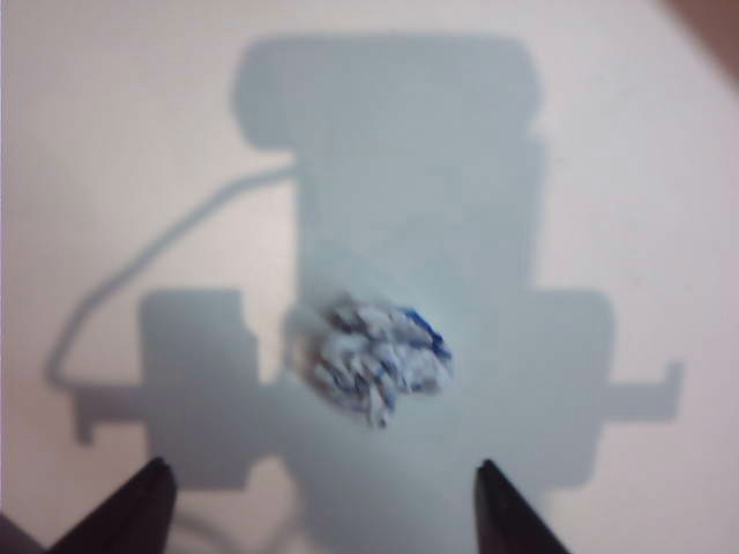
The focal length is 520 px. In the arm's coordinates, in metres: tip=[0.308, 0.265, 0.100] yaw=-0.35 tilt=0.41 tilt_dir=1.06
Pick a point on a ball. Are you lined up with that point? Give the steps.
Ball: pixel (377, 357)
Going straight down, the gripper lands at: (334, 376)
Gap right in the picture ≈ 0.012 m
Gap up in the picture ≈ 0.005 m
Picture right, in the arm's axes = (cos(yaw), sin(yaw)) = (cos(-0.35), sin(-0.35)) = (0.939, -0.343)
Picture up, in the arm's axes = (-sin(yaw), cos(yaw)) = (0.343, 0.939)
Move = gap right · picture right + gap up · picture up = 0.012 · (0.939, -0.343) + 0.005 · (0.343, 0.939) = (0.013, 0.001) m
Goal = tip + move = (0.308, 0.265) + (0.013, 0.001) = (0.321, 0.266) m
Length of the move = √(0.013² + 0.001²) = 0.013 m
Lined up (within 0.02 m)? 0.013 < 0.02, so yes
